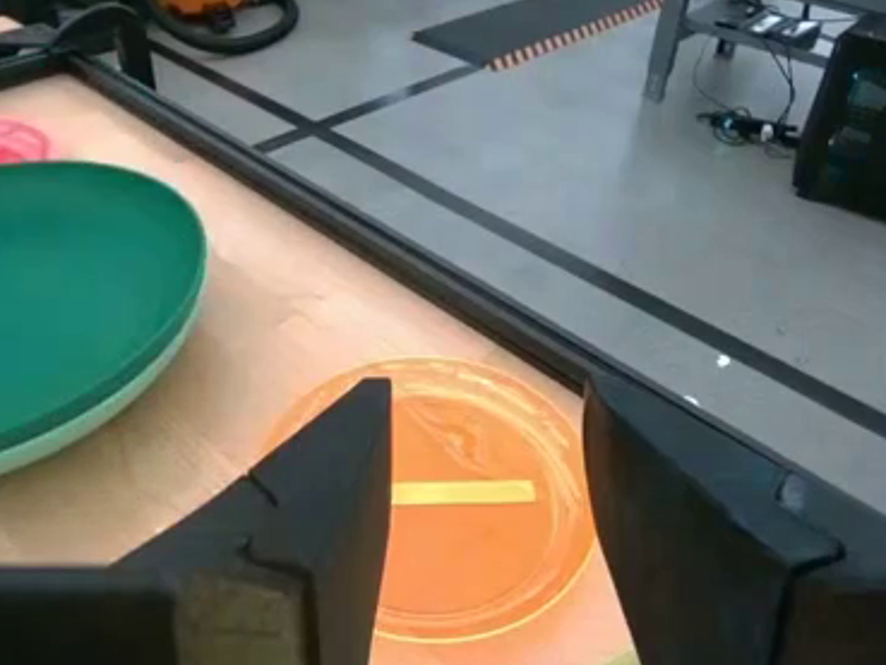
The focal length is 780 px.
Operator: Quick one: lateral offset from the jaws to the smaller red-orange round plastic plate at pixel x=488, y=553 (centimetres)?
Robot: 2.4 right
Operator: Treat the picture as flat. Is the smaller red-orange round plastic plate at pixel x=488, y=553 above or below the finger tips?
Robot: below
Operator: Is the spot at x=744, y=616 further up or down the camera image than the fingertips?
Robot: down
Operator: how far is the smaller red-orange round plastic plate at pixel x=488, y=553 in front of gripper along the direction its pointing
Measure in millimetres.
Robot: 177
